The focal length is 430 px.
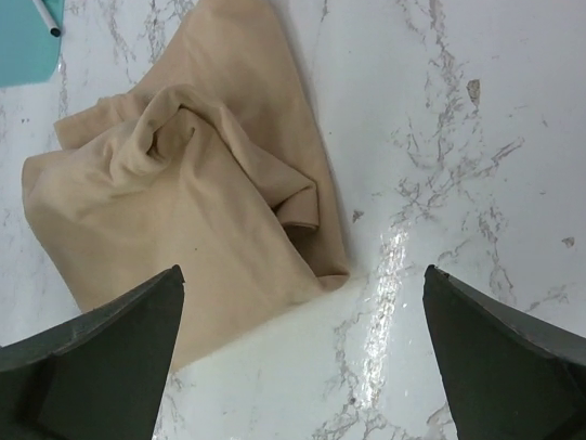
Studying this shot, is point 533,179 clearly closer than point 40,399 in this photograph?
No

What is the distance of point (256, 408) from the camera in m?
0.316

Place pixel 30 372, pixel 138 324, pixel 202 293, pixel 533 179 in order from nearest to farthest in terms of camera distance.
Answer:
1. pixel 30 372
2. pixel 138 324
3. pixel 533 179
4. pixel 202 293

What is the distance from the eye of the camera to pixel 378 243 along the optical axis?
0.266 m

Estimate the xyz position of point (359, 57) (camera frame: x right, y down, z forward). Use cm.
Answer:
(4.4, -10.7, 27.7)

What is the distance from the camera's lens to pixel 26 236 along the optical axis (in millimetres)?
514

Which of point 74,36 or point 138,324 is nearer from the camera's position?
point 138,324

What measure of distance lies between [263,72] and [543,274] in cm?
21.0

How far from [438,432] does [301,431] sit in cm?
9.7

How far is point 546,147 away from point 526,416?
178mm

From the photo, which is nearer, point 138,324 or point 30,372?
point 30,372

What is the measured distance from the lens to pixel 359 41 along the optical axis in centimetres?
27.7

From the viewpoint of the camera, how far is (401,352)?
256mm

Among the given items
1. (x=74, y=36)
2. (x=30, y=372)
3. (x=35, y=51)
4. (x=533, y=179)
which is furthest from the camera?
(x=35, y=51)

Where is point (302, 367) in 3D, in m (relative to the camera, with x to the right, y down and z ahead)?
(0.007, 0.103, 0.294)

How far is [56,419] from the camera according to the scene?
0.251 ft

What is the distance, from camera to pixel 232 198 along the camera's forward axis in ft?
0.825

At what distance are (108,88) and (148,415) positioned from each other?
0.392m

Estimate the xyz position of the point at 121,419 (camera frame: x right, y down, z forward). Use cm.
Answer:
(-4.1, 4.8, 10.2)

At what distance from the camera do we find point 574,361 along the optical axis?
7.0cm

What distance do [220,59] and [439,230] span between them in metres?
0.189

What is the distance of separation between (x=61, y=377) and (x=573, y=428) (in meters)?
0.088

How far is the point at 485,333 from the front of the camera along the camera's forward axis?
0.098m
